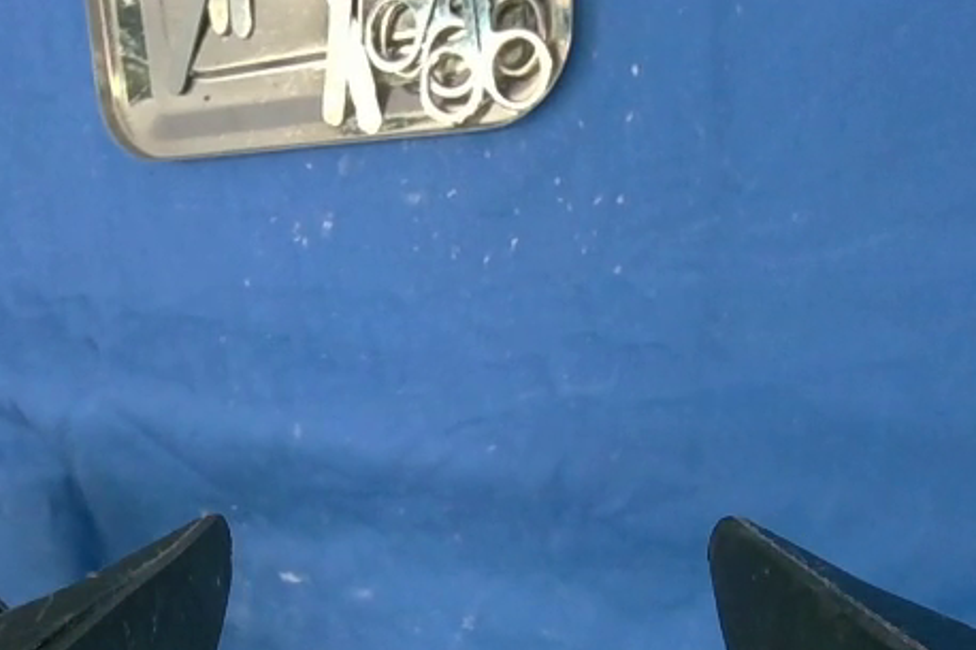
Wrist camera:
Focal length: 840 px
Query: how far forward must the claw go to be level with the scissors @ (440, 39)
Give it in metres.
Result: Approx. 0.239 m.
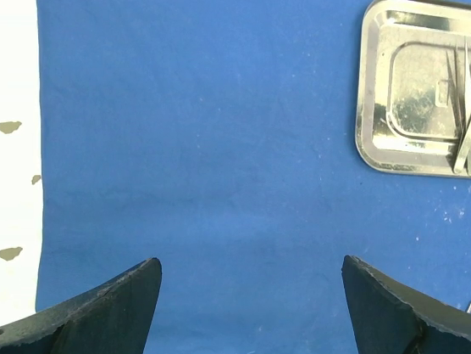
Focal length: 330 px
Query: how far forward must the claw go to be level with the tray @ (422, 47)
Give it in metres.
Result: Approx. 0.246 m.
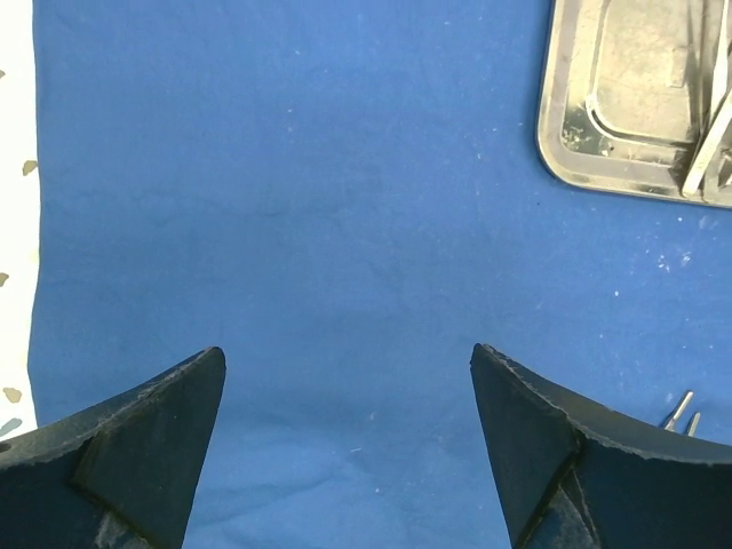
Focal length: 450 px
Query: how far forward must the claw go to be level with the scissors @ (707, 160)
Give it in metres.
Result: Approx. 0.165 m.
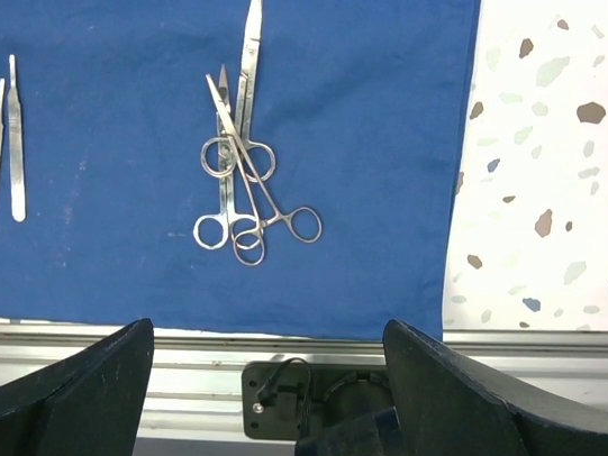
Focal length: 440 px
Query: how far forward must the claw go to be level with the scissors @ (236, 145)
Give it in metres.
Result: Approx. 0.200 m.
